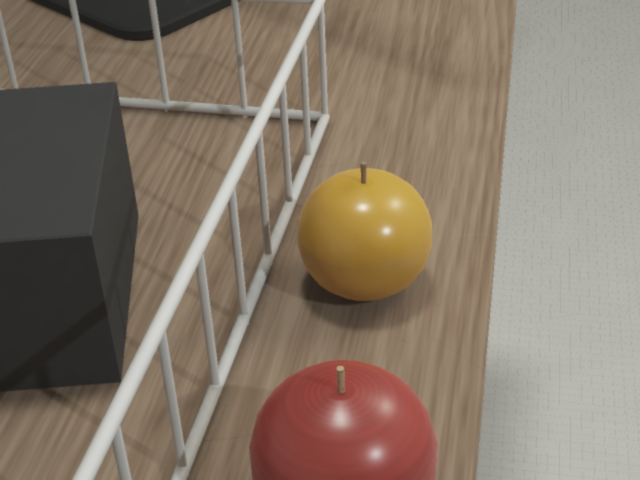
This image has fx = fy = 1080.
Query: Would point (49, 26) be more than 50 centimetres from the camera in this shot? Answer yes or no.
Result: yes
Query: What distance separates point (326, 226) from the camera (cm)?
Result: Its depth is about 46.5 centimetres.
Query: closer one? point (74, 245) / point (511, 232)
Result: I'd say point (74, 245).
